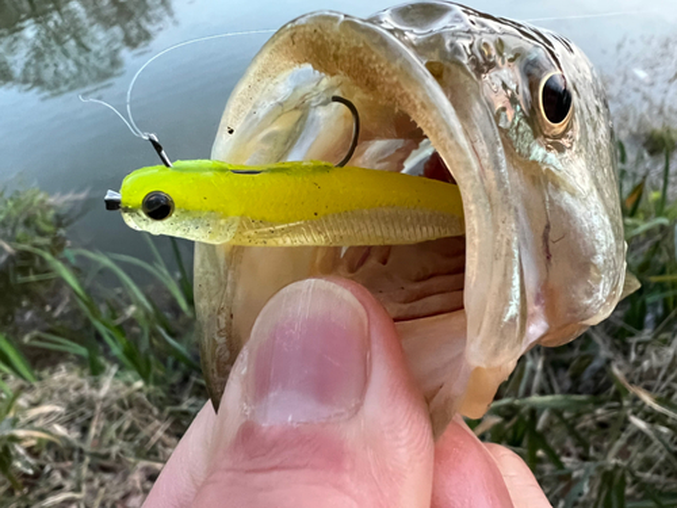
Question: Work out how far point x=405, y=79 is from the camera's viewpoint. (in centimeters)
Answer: Depth: 8.9 centimeters.

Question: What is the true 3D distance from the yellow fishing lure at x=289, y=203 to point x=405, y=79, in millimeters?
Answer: Around 24 millimeters, point to point.

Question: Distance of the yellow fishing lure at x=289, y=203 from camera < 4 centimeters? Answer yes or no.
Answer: No

